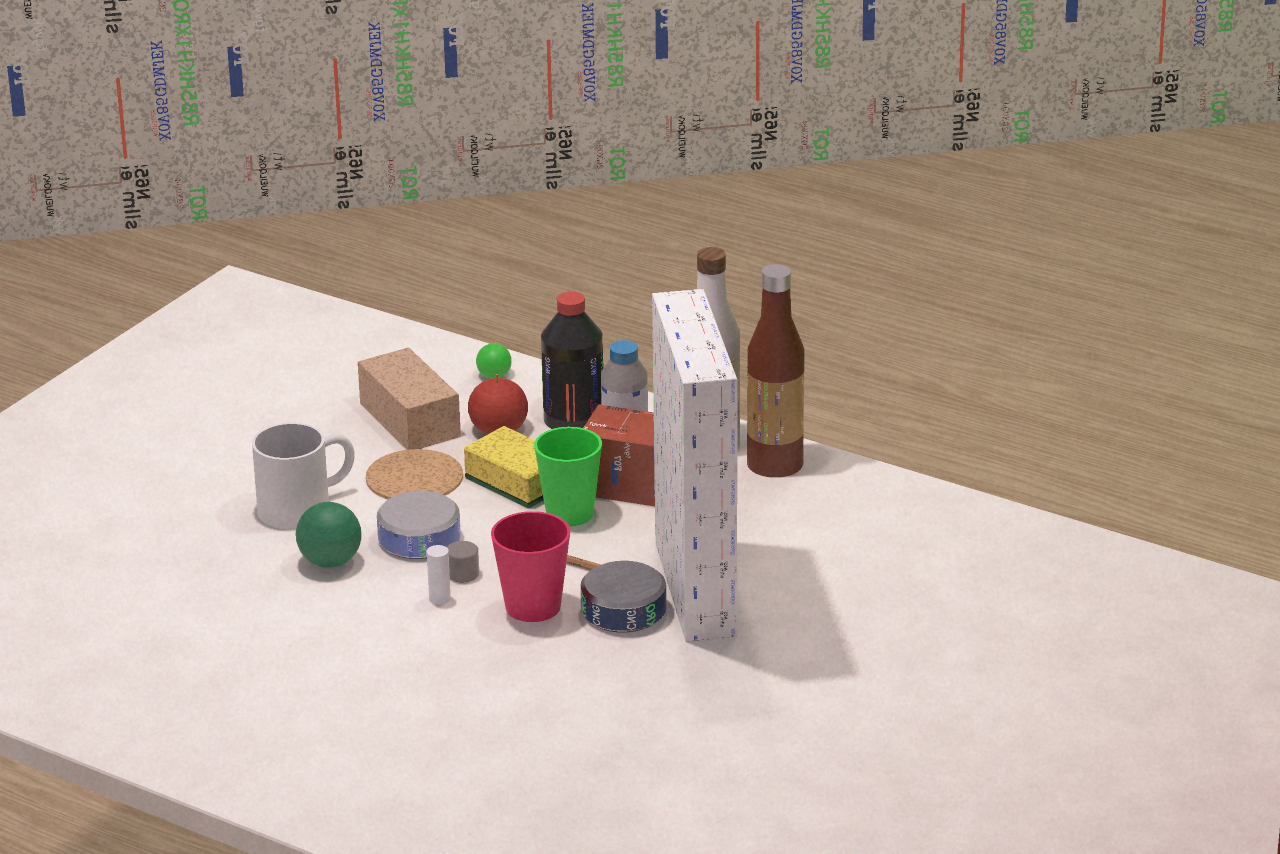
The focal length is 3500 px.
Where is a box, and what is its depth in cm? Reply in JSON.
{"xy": [409, 399], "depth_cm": 374.4}
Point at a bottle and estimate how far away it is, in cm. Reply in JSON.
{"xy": [775, 382], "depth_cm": 364.0}
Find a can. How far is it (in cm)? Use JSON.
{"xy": [623, 596], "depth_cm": 344.1}
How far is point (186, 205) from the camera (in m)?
6.189
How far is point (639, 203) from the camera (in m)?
6.251
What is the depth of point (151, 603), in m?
3.505
